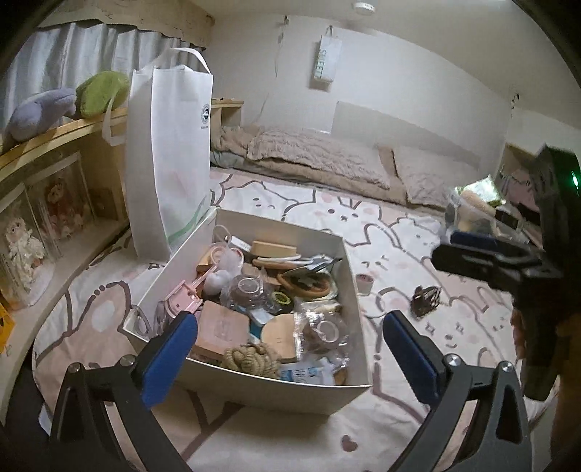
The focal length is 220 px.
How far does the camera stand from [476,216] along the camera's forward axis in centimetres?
56.1

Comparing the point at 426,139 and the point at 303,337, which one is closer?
the point at 303,337

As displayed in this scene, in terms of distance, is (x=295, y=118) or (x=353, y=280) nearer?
(x=353, y=280)

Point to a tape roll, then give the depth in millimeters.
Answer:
[364, 281], 453 millimeters

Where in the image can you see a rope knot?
[251,358]

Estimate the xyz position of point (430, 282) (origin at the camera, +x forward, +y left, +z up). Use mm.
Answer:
(522, -395, -93)

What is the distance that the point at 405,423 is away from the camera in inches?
8.71

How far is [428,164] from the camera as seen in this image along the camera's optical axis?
3.263ft

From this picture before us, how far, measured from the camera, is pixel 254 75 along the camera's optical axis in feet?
3.39

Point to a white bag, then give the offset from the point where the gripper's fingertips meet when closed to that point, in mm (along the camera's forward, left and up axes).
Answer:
(169, 145), offset (189, 207, 215)

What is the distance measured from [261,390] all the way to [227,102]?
1.19 metres

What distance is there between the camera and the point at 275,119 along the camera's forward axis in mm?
1201

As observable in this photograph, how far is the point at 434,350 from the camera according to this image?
2.76 inches

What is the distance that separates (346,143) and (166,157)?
97.9cm

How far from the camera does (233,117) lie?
119.2 centimetres

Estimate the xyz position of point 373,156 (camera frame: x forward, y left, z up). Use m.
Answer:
(1.042, -0.451, 0.487)

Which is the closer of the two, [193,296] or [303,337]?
[303,337]

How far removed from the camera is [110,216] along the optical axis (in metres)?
0.45

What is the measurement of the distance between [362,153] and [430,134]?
61.8cm

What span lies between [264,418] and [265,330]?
12.4cm

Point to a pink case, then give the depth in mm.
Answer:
(222, 327), 247 mm
